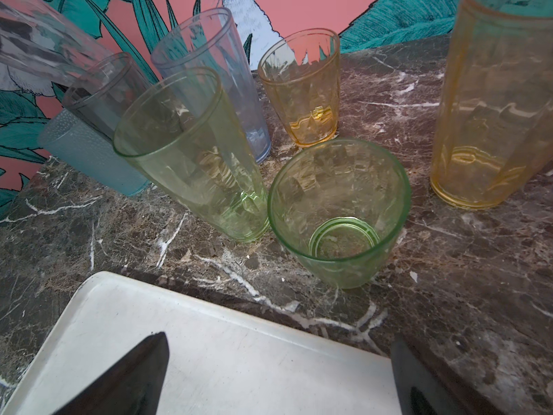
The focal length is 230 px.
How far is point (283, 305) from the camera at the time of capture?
20.7 cm

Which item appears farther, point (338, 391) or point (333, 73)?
point (333, 73)

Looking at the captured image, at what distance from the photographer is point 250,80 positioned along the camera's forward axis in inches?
9.48

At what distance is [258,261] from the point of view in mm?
237

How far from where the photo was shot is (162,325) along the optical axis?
23.1cm

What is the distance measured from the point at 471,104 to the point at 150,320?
310mm

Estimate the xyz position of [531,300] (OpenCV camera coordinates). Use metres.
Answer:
(0.174, 0.059, 0.156)

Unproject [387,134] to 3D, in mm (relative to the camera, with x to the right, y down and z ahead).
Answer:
(127, -77, 266)

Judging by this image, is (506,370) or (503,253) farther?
(503,253)

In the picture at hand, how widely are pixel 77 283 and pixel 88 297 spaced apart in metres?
0.045

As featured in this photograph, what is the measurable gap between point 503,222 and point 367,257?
0.498 ft

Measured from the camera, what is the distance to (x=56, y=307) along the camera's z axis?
0.967 ft

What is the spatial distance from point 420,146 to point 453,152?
3.46 inches

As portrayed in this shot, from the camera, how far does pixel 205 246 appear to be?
26.8 centimetres

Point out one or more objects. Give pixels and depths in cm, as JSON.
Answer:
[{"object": "short green plastic tumbler", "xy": [338, 216], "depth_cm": 22.5}, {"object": "pale teal tumbler", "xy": [92, 157], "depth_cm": 29.4}, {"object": "brown veined marble tabletop", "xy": [487, 287], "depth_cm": 16.7}, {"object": "flat cream tray", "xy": [236, 359], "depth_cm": 19.4}]

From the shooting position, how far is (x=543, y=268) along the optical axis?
0.163 meters

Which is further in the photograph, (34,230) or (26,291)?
(34,230)

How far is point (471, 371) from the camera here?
148 millimetres
